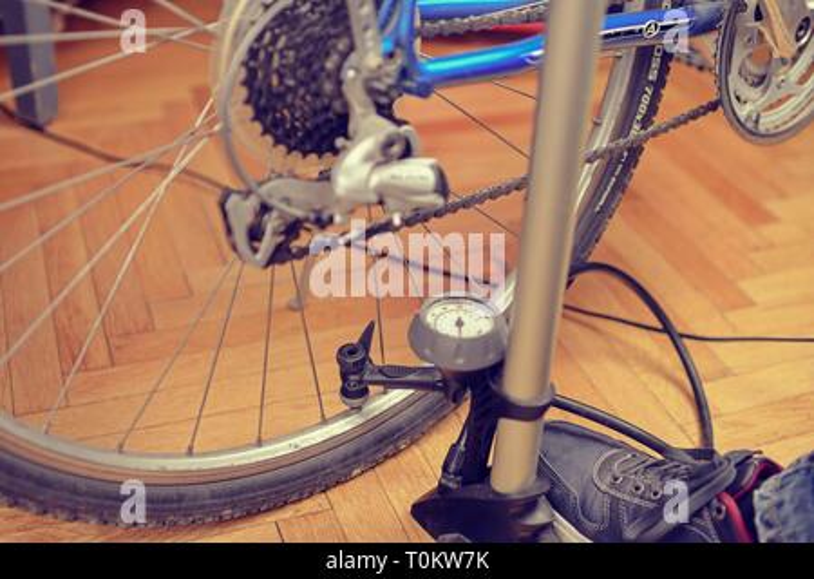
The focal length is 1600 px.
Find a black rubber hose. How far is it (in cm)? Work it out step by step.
Pixel: (670, 335)
Edge pixels: (601, 263), (713, 447)
Size in pixels = √((713 - 601)² + (447 - 263)²) = 215 px
True size ≈ 18.6 cm
Depth = focal length · true size / size in pixels = 1600 · 18.6 / 215 = 138.4 cm
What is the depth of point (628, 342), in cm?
148.7
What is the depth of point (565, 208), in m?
1.069
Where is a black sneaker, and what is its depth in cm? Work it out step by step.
Pixel: (648, 491)
Edge pixels: (541, 471), (751, 503)
Size in pixels = √((751 - 541)² + (503 - 471)²) = 212 px
True size ≈ 16.1 cm
Depth = focal length · true size / size in pixels = 1600 · 16.1 / 212 = 121.5 cm
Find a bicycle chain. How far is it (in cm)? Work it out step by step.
Pixel: (498, 189)
Edge pixels: (274, 261), (719, 105)
Size in pixels = √((719 - 274)² + (261 - 105)²) = 472 px
True size ≈ 36.9 cm
Depth = focal length · true size / size in pixels = 1600 · 36.9 / 472 = 125.1 cm
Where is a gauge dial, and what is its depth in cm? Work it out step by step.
Pixel: (460, 333)
Edge pixels: (411, 328), (507, 337)
Size in pixels = √((507 - 411)² + (337 - 328)²) = 96 px
True size ≈ 6.9 cm
Depth = focal length · true size / size in pixels = 1600 · 6.9 / 96 = 115.0 cm
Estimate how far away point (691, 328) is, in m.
1.506
